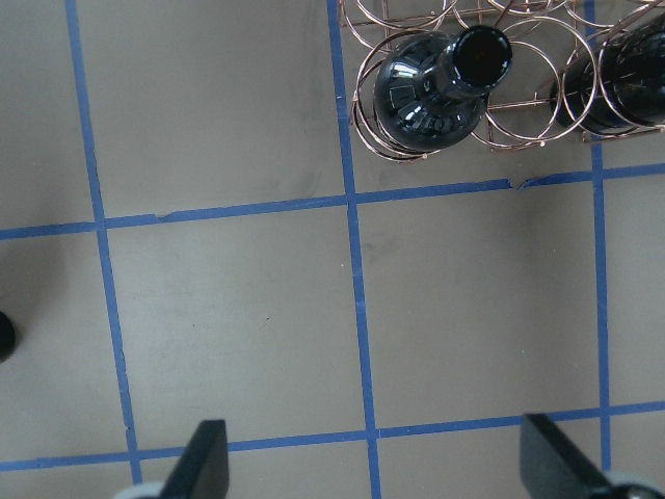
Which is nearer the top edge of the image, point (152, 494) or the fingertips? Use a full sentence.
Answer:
The fingertips are nearer the top of the image than point (152, 494).
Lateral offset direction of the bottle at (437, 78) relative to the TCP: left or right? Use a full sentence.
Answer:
To grasp the bottle at (437, 78), the jaws have to slide right.
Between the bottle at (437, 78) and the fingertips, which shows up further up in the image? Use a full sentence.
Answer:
In the image, the bottle at (437, 78) appears further up.
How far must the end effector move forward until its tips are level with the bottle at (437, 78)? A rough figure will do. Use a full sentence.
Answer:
The axial distance from the jaws to the bottle at (437, 78) is 10 centimeters.
